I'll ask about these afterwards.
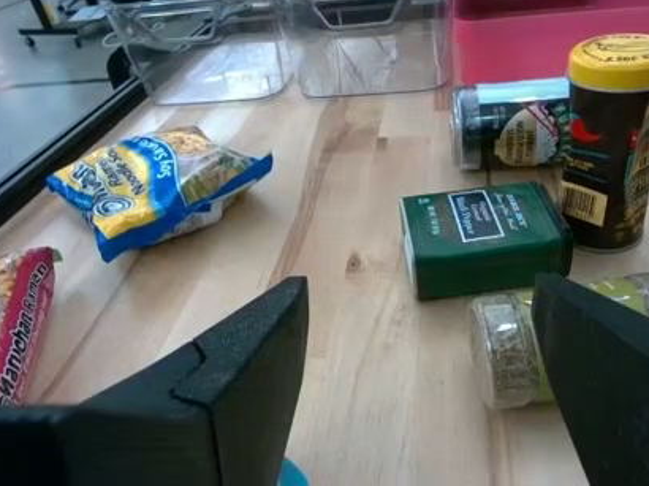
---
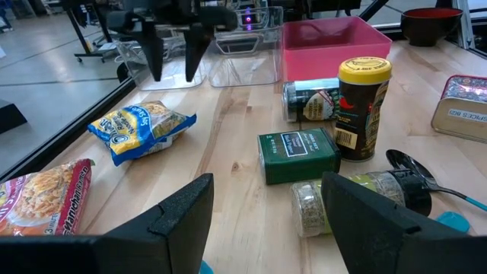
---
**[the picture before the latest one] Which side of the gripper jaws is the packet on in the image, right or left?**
left

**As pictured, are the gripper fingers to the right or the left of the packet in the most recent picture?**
right

